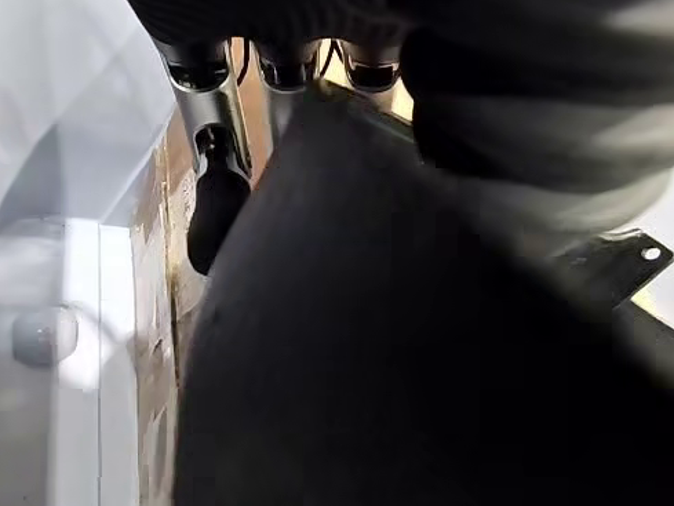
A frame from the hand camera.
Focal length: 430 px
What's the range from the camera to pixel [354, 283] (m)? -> about 0.071 m
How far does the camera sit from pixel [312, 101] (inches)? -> about 3.7 in
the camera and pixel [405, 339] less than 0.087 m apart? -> yes
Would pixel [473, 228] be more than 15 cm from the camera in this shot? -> no
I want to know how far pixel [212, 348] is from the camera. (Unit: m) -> about 0.095 m
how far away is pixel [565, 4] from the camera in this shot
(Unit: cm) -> about 4.7 cm
